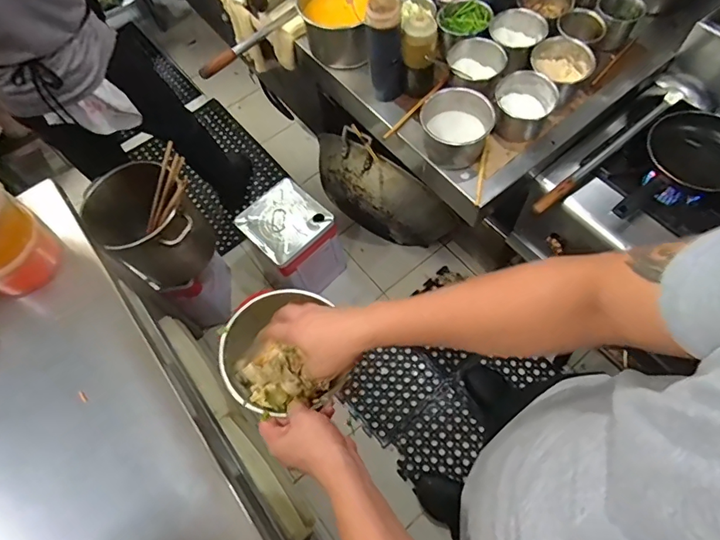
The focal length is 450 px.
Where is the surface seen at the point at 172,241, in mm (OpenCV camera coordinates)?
(-470, -73, 1128)

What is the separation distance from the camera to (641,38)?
950mm

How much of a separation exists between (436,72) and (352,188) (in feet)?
1.465

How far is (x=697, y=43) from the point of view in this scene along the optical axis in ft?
2.941

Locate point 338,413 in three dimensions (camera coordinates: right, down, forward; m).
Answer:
(-0.069, 0.462, 1.467)

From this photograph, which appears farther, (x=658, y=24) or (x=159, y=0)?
(x=159, y=0)

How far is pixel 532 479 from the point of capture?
0.384m

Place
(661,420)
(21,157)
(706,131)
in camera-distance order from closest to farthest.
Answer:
(661,420) → (706,131) → (21,157)

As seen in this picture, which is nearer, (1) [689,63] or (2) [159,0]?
(1) [689,63]

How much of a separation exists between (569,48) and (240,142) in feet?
4.834

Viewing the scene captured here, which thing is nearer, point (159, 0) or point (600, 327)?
point (600, 327)

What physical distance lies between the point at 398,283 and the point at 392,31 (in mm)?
951

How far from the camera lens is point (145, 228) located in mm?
1260

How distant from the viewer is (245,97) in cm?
209.7

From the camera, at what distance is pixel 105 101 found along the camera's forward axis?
1117mm

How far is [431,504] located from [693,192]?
1067mm

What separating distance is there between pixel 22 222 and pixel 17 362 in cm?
22.0

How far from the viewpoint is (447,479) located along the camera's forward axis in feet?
4.473

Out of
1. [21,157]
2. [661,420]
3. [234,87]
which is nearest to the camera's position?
[661,420]

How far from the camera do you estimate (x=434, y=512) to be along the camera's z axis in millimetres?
1330

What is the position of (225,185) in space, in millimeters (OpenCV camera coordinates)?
(-535, -339, 1774)

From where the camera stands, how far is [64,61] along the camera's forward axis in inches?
40.31

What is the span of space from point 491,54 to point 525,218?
0.397 m
